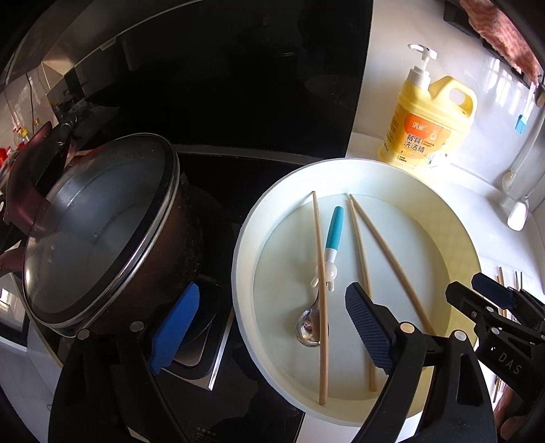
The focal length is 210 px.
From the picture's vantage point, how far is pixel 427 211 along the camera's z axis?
23.0 centimetres

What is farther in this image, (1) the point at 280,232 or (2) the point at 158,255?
(1) the point at 280,232

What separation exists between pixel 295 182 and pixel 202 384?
25.2 cm

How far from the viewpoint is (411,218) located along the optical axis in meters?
0.255

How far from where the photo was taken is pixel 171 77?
257mm

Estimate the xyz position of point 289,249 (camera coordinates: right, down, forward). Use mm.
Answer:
(20, 24, 235)

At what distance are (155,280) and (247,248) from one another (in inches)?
3.70

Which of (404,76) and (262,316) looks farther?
(404,76)

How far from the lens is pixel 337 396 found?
0.147m

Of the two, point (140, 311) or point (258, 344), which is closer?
point (140, 311)

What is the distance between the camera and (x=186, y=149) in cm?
38.6

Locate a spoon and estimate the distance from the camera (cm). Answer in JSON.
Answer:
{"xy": [332, 235], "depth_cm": 22.1}

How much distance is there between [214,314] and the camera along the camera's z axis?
17.6 cm

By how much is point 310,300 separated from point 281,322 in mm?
36

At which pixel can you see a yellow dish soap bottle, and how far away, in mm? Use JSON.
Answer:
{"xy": [429, 126], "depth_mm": 214}

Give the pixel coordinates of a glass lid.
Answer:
(99, 225)

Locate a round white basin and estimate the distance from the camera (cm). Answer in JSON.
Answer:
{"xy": [245, 239], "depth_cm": 18.8}

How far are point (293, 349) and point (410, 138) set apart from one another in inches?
12.73

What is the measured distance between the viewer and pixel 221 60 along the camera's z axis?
225mm

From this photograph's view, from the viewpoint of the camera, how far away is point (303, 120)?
0.290 meters

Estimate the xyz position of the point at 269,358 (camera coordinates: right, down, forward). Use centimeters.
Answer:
(-0.3, 12.0, 16.6)
